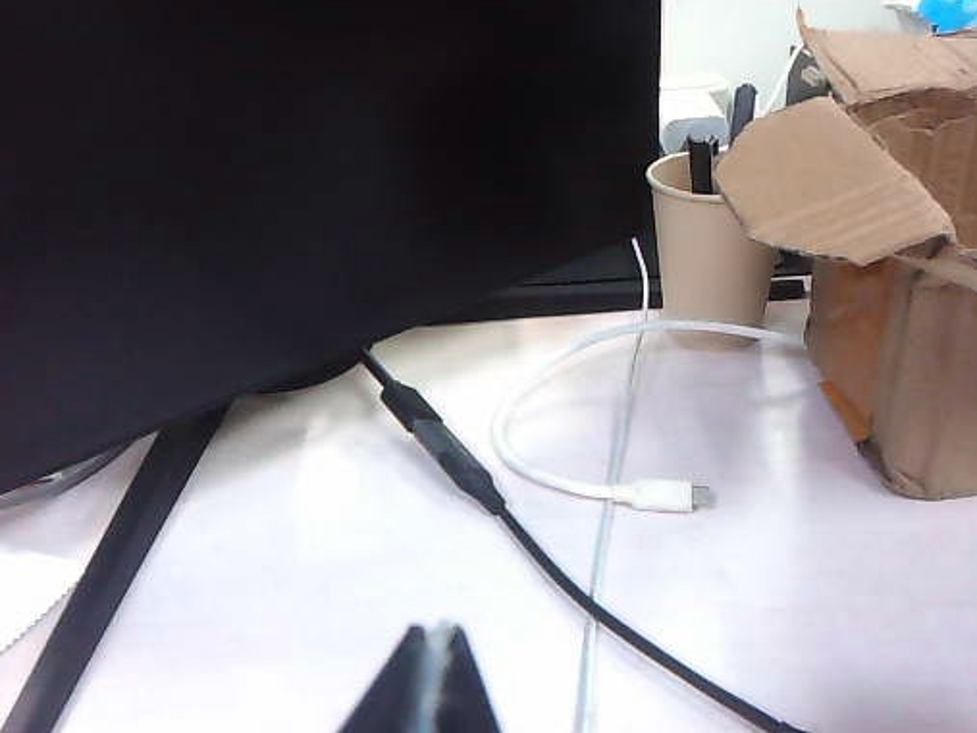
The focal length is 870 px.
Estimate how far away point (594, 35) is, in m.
0.41
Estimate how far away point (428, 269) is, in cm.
40.9
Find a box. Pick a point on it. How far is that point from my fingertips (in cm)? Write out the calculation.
Where the fingertips would meet: pixel (439, 656), depth ≈ 9.5 cm
Box: pixel (952, 191), depth ≈ 39.2 cm
Ahead = object depth - fingertip depth = 39.2 - 9.5 = 29.7 cm
Right of the fingertips ≈ 20.0 cm
Down from the fingertips ≈ -8.8 cm
Distance = √(ahead² + right² + down²) = √(29.7² + 20.0² + (-8.8)²) = 36.9 cm
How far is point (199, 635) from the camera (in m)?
0.32
